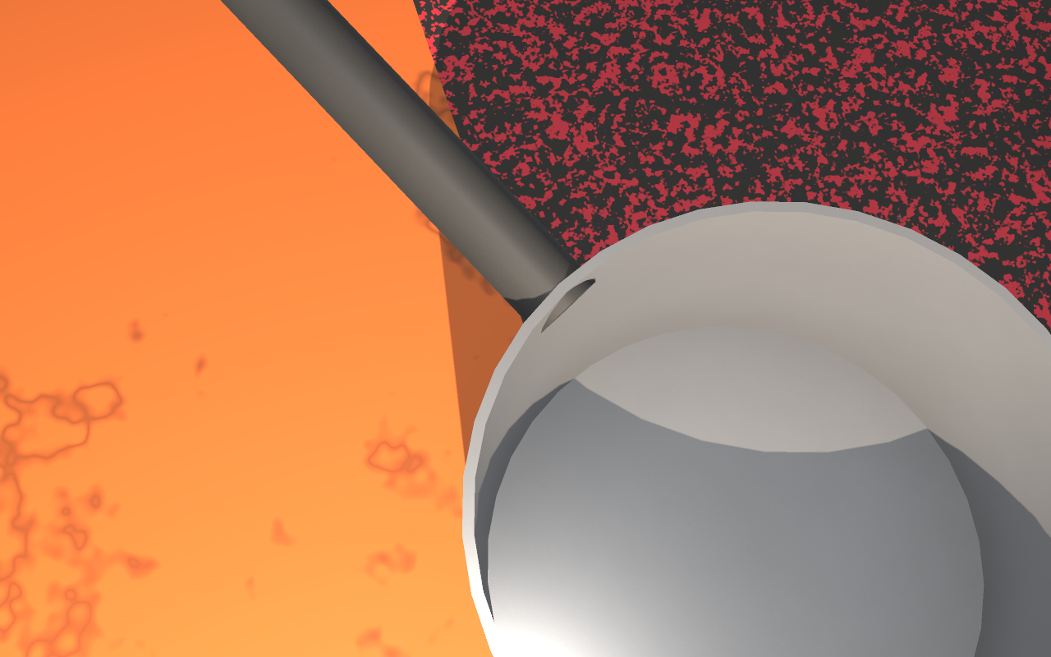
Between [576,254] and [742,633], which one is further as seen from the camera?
[576,254]

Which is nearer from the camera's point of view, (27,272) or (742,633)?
(742,633)

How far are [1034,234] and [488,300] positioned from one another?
19.4 cm

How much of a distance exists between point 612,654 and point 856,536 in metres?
0.088

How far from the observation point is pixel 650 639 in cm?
40.7

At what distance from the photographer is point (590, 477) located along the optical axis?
1.388 feet

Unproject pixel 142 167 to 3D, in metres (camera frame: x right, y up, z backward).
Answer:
(-0.136, 0.057, -0.460)

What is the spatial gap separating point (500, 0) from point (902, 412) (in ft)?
0.685

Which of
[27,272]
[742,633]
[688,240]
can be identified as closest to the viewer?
[688,240]

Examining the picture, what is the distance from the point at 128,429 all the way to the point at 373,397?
81 mm

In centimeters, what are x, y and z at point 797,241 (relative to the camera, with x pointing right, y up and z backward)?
(7.8, 2.5, -37.3)

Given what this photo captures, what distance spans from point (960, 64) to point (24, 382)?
35.1 centimetres

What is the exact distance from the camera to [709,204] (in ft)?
1.507

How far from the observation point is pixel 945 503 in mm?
422

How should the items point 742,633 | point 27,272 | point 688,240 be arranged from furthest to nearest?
point 27,272, point 742,633, point 688,240

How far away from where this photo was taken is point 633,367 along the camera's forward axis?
1.428 ft

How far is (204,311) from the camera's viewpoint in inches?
17.46

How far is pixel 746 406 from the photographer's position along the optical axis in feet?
1.416

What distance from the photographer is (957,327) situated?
0.375 meters

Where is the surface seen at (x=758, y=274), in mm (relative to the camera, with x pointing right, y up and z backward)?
(71, 16, -397)

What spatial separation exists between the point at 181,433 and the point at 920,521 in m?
0.244

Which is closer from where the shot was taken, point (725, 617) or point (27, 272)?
point (725, 617)

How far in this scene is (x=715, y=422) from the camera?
0.430m
